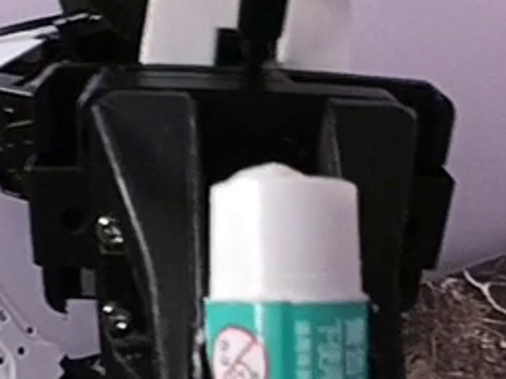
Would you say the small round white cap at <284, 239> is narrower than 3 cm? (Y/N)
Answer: Y
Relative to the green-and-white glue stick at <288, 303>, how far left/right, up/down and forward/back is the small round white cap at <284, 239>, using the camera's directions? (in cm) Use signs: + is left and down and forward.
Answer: (0.1, -0.8, 0.2)
